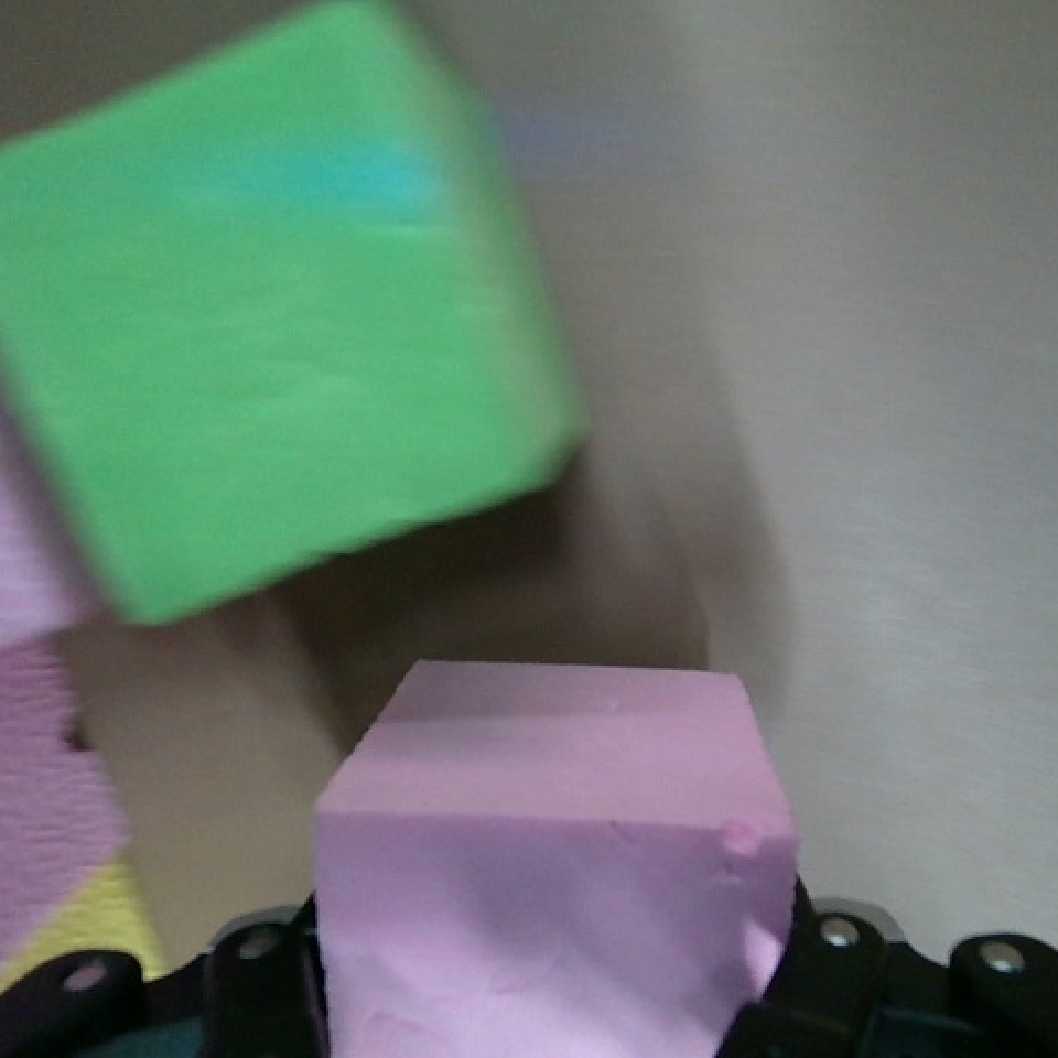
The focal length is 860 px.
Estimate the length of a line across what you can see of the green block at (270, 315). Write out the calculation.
True size ≈ 8.7 cm
Endpoints: (24, 426), (515, 206)
Size in the image = √((515 - 24)² + (426 - 206)²) = 538 px
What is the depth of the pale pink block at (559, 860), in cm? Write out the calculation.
True size ≈ 6.1 cm
Endpoints: (318, 860), (794, 860)
Size in the image = 794 - 318 = 476 px
Depth = focal length · true size / size in the image = 860 · 6.1 / 476 = 11.0 cm
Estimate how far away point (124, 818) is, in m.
0.192
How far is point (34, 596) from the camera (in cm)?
11.1
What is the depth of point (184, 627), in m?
0.180
